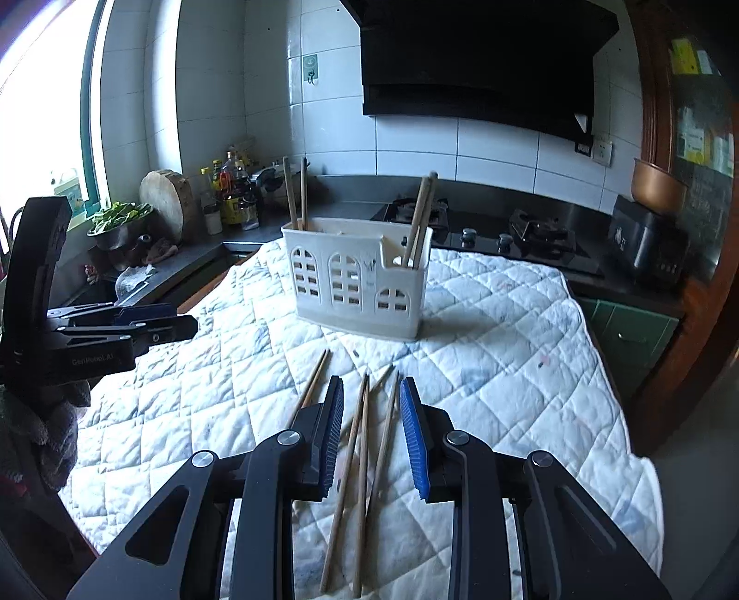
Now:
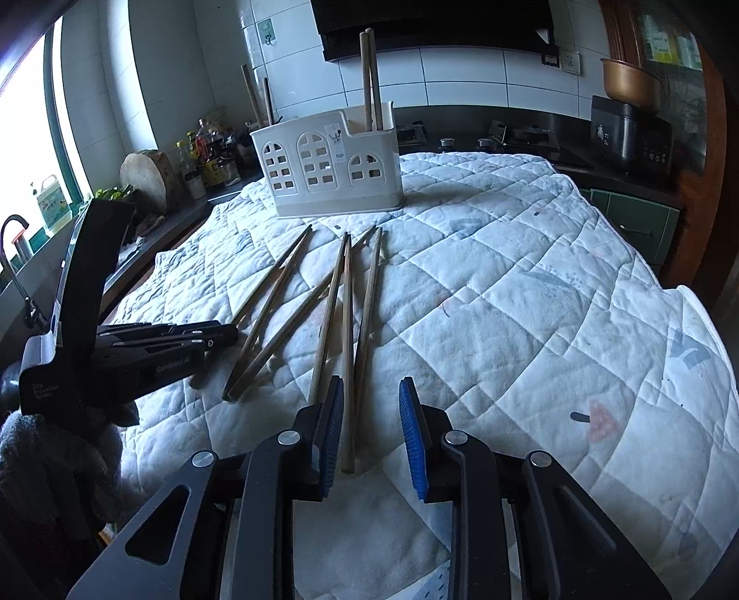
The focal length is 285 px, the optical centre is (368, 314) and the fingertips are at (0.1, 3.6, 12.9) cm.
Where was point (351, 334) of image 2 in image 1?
[365, 489]
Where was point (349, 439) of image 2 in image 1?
[358, 572]
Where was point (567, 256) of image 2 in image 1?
[555, 425]
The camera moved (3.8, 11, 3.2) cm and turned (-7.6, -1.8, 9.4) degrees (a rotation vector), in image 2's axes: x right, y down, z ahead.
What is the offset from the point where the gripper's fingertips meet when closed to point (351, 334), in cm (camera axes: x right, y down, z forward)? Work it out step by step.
Same point in image 1: (365, 489)
Lens distortion: too large to triangulate
Depth by eye ≈ 19.8 cm
Right of the camera = (x - centre x) × depth / focal length = (351 - 368) × 19.8 / 285 = -1.2 cm
Down from the camera = (y - centre y) × depth / focal length = (334 - 314) × 19.8 / 285 = 1.4 cm
From the fingertips = (right, down, depth) - fingertips = (-1.2, 1.4, 19.8) - (0.1, 3.6, 12.9) = (-1.3, -2.2, 6.9) cm
Between the fingers? no
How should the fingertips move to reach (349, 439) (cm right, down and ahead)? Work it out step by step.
Same point in image 1: (358, 572)
Lens distortion: too large to triangulate
Depth by eye ≈ 14.0 cm
Right of the camera ≈ -1.0 cm
Down from the camera ≈ 6.6 cm
From the fingertips = (right, down, depth) - fingertips = (-1.0, 6.6, 14.0) - (0.1, 3.6, 12.9) = (-1.1, 3.0, 1.1) cm
Between the fingers? no
